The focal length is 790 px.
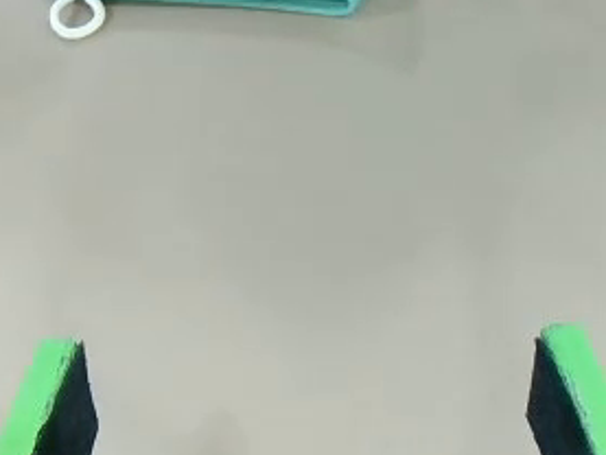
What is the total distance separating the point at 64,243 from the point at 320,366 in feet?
0.431

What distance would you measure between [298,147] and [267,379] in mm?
110

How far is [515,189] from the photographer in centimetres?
36.1

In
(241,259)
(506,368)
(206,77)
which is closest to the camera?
(506,368)

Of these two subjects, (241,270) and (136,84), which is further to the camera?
(136,84)

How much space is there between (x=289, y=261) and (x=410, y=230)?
56mm

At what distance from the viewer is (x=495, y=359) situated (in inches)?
13.09

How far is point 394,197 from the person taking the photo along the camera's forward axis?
362mm

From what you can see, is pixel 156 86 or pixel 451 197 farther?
pixel 156 86

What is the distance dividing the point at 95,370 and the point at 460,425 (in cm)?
15.8

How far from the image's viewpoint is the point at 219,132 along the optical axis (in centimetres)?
37.8

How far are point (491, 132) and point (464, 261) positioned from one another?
67mm

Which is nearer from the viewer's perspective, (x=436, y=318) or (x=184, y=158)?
(x=436, y=318)

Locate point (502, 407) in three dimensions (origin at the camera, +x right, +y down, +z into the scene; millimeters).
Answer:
(84, 78, 325)

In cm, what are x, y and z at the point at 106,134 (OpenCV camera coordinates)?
(-9.7, -4.5, 38.1)

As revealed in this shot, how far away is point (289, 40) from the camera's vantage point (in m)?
0.395

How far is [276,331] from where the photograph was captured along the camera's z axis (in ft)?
1.124

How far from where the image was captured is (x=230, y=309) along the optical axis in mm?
346

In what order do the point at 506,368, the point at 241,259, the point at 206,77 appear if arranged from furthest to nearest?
the point at 206,77 > the point at 241,259 > the point at 506,368

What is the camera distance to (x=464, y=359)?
0.334 m

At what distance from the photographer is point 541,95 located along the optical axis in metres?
0.377

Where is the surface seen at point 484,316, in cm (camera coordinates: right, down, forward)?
(7.9, 4.0, 34.0)

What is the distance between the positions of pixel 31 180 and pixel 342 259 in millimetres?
156
